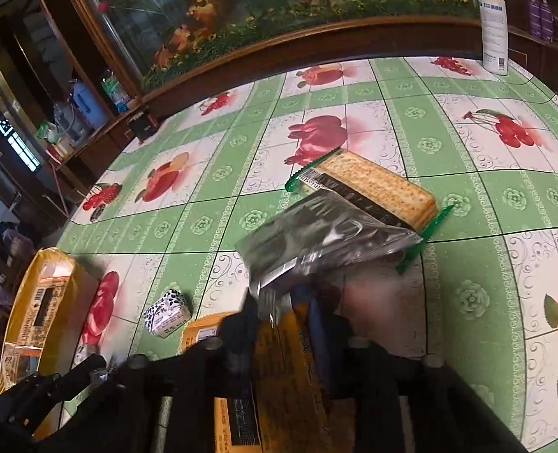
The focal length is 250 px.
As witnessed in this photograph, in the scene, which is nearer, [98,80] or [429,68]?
[429,68]

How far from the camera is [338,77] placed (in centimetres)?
31.4

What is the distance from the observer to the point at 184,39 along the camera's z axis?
0.869 meters

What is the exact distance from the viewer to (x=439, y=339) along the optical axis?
0.099m

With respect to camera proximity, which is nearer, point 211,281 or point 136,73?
point 211,281

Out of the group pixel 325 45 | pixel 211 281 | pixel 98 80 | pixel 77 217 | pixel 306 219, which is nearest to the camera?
pixel 306 219

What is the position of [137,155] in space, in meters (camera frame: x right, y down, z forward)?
(-0.272, -0.137, 0.418)

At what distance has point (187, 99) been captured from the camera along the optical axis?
109.0 centimetres

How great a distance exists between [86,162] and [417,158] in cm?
180.4

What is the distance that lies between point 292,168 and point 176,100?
3.866ft

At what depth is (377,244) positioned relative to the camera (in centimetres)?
10.4

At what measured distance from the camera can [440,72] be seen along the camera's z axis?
0.829 feet

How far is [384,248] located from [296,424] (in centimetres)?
8.6

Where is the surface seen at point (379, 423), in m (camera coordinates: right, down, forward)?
(0.024, 0.047, 0.043)

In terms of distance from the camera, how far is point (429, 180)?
15.9 centimetres

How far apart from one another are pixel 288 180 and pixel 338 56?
0.945 m

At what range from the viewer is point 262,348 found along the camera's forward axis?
0.349ft

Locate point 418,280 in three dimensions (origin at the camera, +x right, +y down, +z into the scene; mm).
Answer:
(77, 30, 122)

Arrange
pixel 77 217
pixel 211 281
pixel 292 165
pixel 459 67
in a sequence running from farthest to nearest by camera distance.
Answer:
pixel 77 217 > pixel 459 67 > pixel 292 165 > pixel 211 281

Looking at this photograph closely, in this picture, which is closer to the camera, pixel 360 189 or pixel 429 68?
pixel 360 189

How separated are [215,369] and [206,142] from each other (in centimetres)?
30.3

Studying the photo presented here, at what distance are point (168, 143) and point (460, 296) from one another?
43.2 centimetres

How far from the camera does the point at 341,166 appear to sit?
17.0 centimetres
